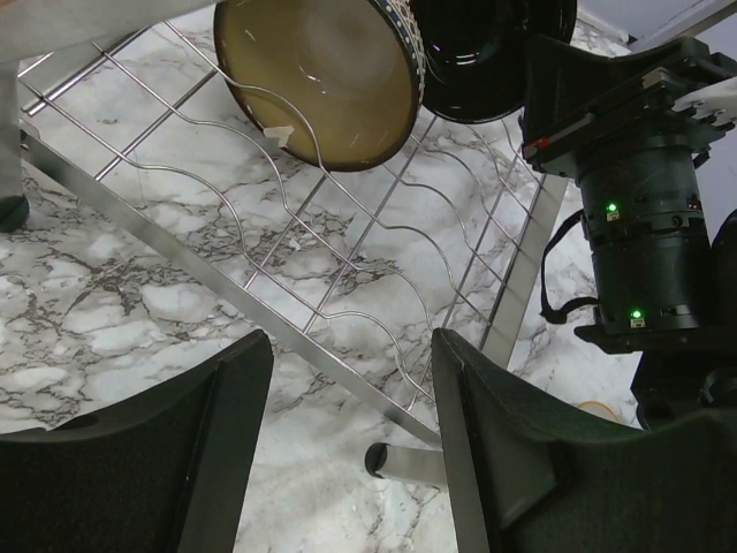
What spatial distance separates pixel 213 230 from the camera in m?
0.275

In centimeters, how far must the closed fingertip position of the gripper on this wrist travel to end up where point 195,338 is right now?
14.4

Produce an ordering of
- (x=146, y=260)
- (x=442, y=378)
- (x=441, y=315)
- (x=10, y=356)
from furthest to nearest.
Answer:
(x=441, y=315)
(x=146, y=260)
(x=10, y=356)
(x=442, y=378)

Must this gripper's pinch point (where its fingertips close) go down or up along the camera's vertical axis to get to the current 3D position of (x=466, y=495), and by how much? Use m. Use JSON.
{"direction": "down", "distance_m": 0.028}

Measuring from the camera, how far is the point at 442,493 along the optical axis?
13.36 inches

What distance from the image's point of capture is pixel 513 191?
45.7cm

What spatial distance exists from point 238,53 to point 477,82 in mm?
169

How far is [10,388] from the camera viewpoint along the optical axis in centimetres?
20.7

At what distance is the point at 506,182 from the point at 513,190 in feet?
0.044

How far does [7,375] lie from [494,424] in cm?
23.1

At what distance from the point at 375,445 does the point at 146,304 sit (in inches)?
6.84

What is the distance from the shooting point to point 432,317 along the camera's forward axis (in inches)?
14.37

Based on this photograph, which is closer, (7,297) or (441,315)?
(7,297)

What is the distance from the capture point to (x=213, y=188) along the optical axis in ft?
0.889

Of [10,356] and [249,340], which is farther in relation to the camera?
[10,356]

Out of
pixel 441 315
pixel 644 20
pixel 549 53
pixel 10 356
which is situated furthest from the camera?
pixel 644 20

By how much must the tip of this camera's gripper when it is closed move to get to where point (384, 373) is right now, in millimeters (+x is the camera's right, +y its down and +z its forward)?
(15, 48, 179)

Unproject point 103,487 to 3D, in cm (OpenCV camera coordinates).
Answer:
(-3.4, 2.6, 5.6)

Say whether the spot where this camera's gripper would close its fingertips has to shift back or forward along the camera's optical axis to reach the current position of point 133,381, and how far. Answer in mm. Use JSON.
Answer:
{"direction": "forward", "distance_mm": 87}

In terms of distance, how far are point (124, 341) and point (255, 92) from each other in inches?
5.92

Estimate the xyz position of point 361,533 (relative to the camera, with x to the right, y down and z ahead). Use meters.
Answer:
(-0.008, 0.165, 0.295)

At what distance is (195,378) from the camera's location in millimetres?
99

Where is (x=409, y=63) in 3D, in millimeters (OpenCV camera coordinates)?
(16, -95, 196)

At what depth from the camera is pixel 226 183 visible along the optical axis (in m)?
0.285

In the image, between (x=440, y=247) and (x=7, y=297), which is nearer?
(x=7, y=297)

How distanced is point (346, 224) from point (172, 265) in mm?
126

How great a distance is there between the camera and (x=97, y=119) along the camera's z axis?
0.815ft
